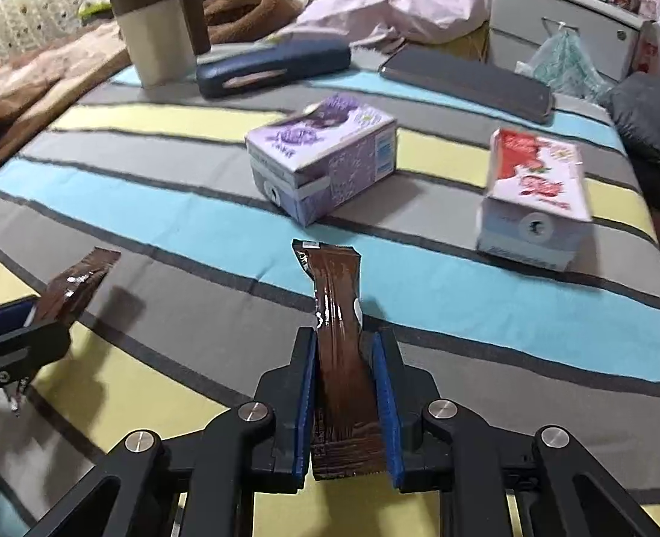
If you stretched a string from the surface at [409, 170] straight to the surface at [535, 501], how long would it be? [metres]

~0.192 metres

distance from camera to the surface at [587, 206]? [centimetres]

~13.7 centimetres

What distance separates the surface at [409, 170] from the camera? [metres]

~0.216 metres

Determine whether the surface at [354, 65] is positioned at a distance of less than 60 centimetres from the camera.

yes

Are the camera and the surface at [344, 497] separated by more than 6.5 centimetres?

yes

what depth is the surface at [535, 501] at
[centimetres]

~5.6 centimetres

